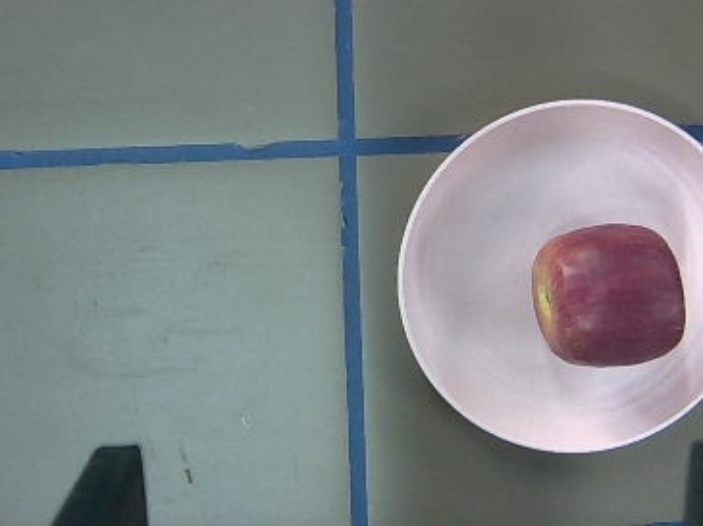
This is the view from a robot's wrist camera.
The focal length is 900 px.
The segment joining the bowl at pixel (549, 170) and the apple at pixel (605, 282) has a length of 8.9 cm.
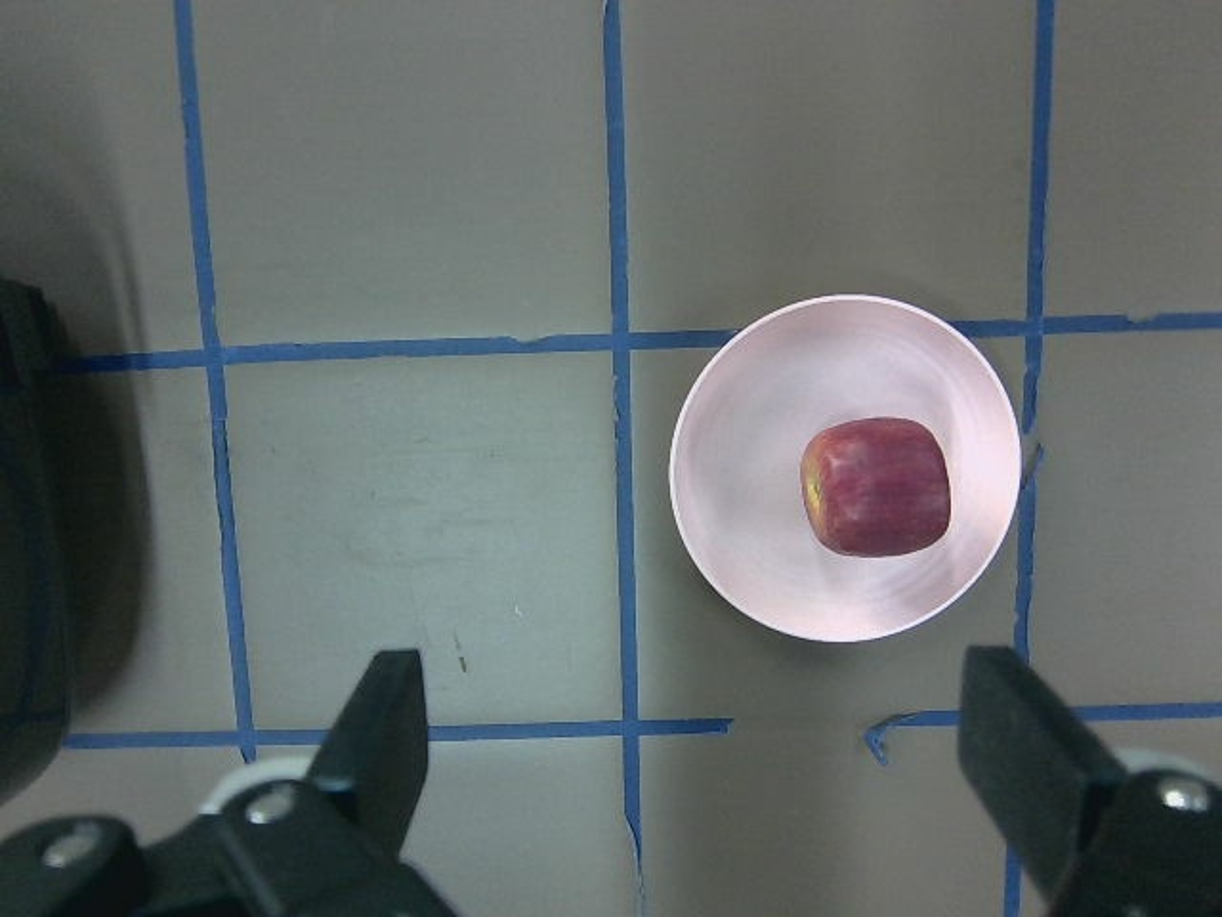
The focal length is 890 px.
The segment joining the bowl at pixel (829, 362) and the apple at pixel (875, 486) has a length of 9.4 cm.
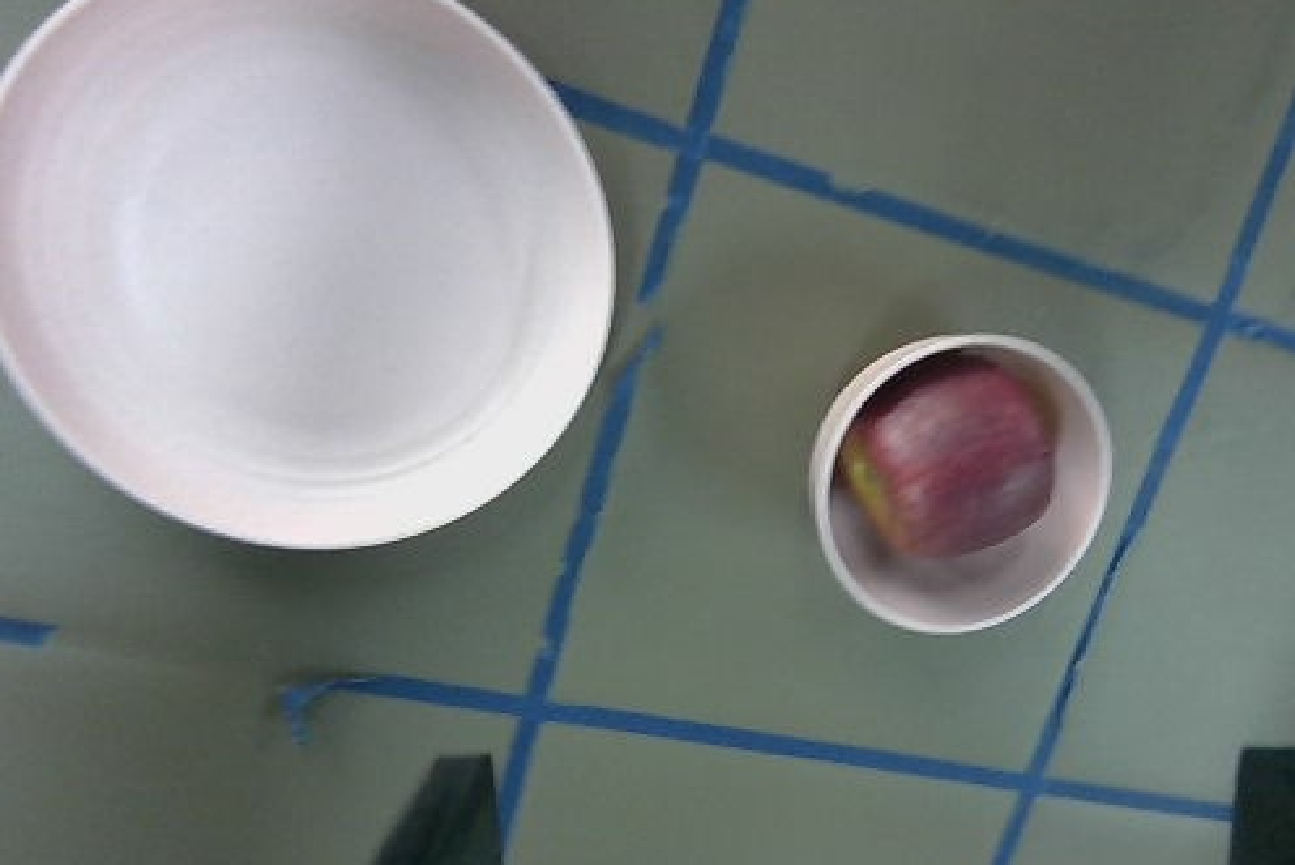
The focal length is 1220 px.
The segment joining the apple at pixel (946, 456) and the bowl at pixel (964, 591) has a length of 7.6 cm.
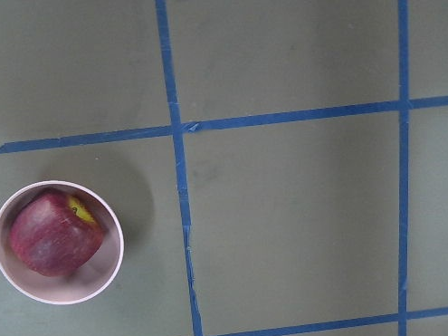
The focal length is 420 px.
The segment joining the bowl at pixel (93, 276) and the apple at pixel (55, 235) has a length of 6.8 cm.
